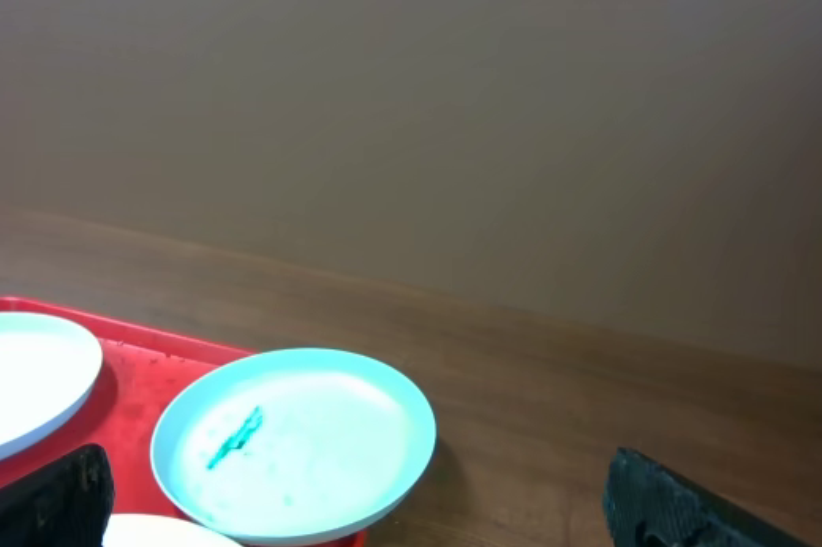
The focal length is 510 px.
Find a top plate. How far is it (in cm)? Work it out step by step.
Pixel: (291, 451)
Endpoints: (152, 448), (432, 448)
Apparent span = 432 - 152 = 280 px
Real span ≈ 17.6 cm
Distance from the camera = focal length × real span / apparent span = 510 × 17.6 / 280 = 32.1 cm
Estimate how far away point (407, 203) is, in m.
0.60
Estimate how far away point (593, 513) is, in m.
0.34
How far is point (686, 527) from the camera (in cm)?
7.2
